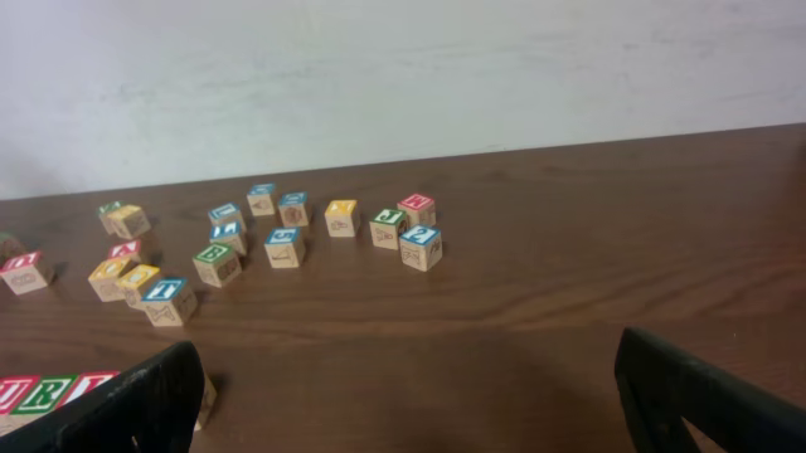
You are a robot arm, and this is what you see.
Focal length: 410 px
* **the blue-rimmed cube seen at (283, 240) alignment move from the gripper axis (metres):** 0.115 left, then 0.111 down
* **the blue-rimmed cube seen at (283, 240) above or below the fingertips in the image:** above
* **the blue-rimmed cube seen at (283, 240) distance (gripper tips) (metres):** 0.329
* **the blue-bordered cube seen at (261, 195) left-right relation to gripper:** left
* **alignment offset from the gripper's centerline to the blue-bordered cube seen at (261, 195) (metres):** 0.172 left, then 0.105 down
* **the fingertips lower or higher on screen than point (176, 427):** higher
